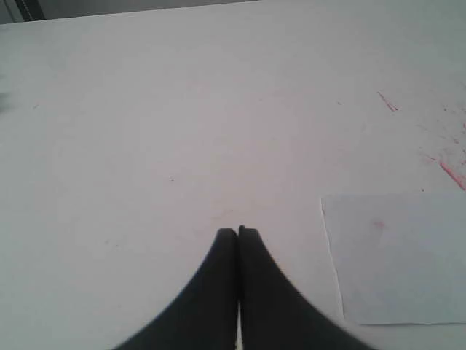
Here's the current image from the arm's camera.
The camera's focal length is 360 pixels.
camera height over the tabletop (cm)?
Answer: 22.7
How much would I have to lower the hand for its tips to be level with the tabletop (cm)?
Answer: 12.5
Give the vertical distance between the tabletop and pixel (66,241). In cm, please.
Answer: 0.0
